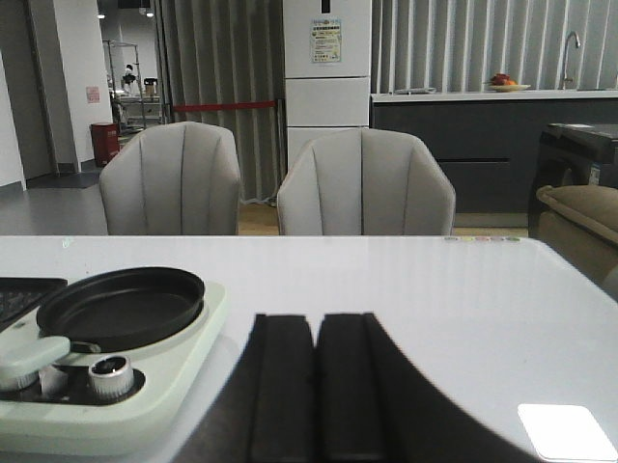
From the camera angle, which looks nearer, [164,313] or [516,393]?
[516,393]

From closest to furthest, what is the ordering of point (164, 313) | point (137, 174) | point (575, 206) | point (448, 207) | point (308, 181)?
point (164, 313) < point (448, 207) < point (308, 181) < point (575, 206) < point (137, 174)

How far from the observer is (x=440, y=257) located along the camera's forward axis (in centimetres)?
82.4

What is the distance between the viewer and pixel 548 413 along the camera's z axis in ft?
1.43

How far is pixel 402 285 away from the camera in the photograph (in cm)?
71.3

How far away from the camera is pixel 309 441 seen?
0.07 meters

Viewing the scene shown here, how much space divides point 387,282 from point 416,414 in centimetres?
66.2

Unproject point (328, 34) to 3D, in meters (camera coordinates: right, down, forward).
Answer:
(0.146, -1.202, 3.081)

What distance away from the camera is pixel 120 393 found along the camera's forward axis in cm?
37.8

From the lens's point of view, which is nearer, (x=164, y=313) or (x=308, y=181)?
(x=164, y=313)

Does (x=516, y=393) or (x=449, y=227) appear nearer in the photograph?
(x=516, y=393)

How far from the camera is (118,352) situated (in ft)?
1.43

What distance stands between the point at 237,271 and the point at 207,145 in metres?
0.94

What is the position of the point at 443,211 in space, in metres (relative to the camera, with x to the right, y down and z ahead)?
(0.354, -0.022, 1.226)

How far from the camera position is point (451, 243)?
0.89 m

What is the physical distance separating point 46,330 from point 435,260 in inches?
23.08

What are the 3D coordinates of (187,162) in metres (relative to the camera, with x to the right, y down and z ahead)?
(-0.413, -0.202, 1.661)

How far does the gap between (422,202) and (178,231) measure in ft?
2.92

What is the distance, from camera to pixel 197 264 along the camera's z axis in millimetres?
810

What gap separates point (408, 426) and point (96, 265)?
32.76 inches

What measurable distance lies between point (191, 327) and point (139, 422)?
0.406 feet

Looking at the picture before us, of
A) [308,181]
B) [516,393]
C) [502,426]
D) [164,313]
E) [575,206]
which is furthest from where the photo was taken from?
[575,206]

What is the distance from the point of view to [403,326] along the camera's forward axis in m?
0.59
